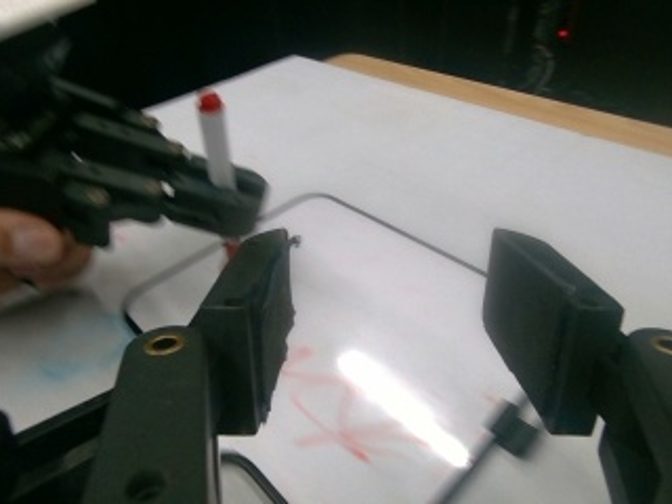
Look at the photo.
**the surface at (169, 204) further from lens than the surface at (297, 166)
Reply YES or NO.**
NO

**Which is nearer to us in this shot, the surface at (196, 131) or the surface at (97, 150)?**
The surface at (97, 150) is in front.

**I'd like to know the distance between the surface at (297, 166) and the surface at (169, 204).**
That's roughly 18.2cm.

